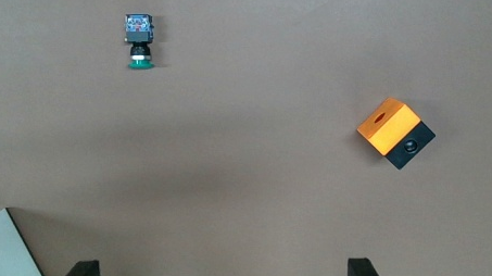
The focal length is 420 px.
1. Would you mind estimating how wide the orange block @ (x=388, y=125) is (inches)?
Close to 2.8 inches.
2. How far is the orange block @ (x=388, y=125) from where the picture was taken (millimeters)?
583 millimeters or so.
